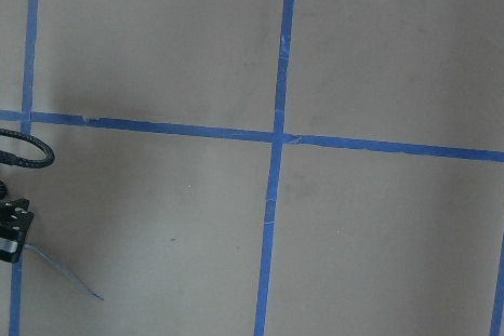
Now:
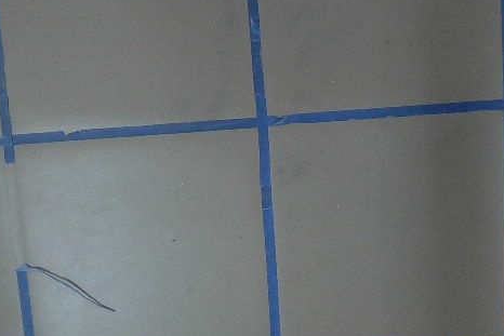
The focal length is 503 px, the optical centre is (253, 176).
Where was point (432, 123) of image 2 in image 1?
[441, 165]
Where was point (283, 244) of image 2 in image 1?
[279, 260]
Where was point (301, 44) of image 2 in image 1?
[327, 69]
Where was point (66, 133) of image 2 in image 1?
[84, 118]
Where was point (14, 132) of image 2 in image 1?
[34, 109]
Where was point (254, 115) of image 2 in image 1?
[271, 130]
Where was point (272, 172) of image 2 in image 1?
[279, 188]
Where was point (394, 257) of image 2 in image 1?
[384, 290]
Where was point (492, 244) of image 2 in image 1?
[481, 292]
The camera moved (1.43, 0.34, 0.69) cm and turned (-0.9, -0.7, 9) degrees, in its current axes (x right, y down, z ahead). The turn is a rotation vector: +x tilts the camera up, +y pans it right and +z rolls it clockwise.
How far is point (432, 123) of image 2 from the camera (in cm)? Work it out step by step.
In image 1: (441, 165)
Lens distortion: small
With the camera's turn undone = (441, 165) rotated by (0.9, 0.7, -9) degrees = (444, 127)
Shift in x = 444 - 432 = 12 px
Pixels from centre = 444 - 253 = 191 px
Depth = (focal length × move right - pixels from centre × move ahead) / shift = (503 × 1.43 - 191 × 0.69) / 12 = (719.29 - 131.79) / 12 = 587.5 / 12 = 49.0 cm
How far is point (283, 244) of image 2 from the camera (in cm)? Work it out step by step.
In image 1: (279, 260)
Lens distortion: small
With the camera's turn undone = (279, 260) rotated by (0.9, 0.7, -9) degrees = (297, 246)
Shift in x = 297 - 283 = 14 px
Pixels from centre = 297 - 253 = 44 px
Depth = (focal length × move right - pixels from centre × move ahead) / shift = (503 × 1.43 - 44 × 0.69) / 14 = (719.29 - 30.36) / 14 = 688.93 / 14 = 49.2 cm
